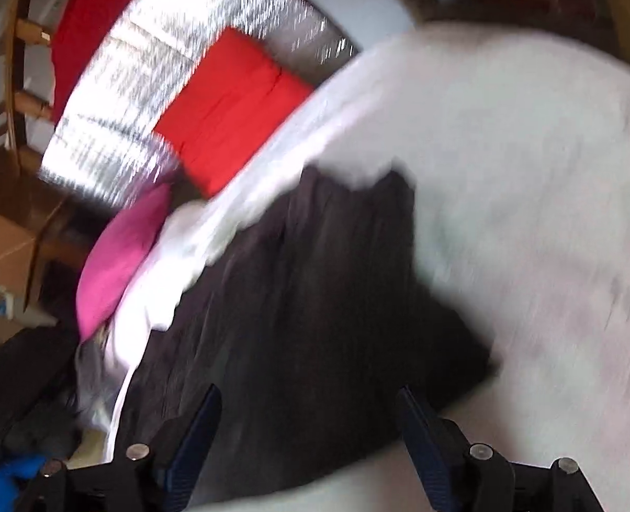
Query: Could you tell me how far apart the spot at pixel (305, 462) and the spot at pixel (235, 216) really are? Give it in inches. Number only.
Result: 17.9
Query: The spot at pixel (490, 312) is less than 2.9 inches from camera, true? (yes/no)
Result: no
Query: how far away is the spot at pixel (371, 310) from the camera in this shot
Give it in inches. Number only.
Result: 8.3
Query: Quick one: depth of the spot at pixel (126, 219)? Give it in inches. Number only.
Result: 30.6
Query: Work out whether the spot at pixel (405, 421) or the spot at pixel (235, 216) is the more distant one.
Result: spot at pixel (235, 216)
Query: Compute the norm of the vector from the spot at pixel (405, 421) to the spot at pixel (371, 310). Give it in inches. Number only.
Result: 4.6
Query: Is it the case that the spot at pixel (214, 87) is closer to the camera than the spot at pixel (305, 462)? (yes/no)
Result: no
